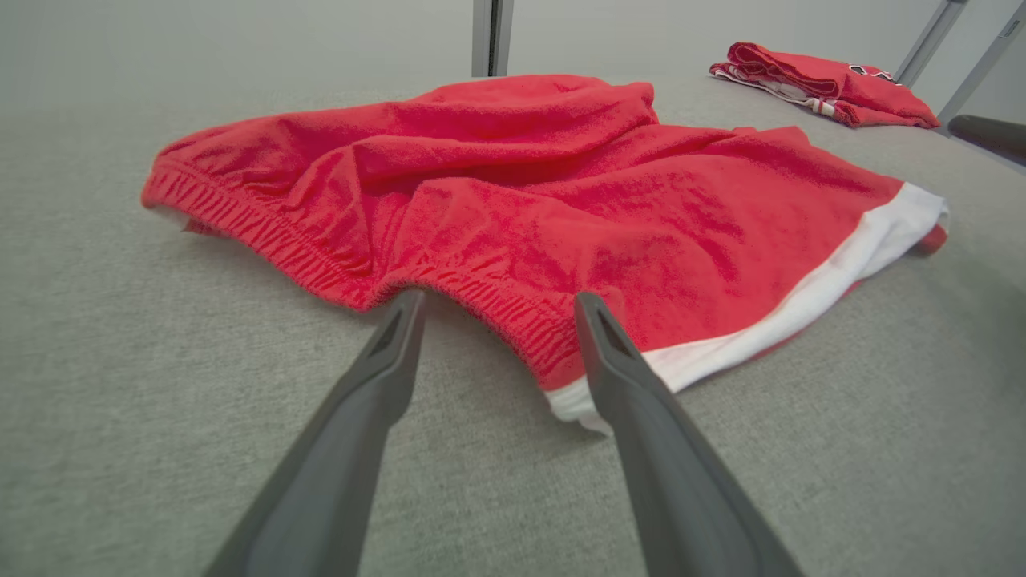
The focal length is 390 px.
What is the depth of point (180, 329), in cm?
14.2
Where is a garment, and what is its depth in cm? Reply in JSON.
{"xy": [510, 193], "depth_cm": 18.4}
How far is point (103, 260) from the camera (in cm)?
16.0
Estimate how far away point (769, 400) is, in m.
0.154
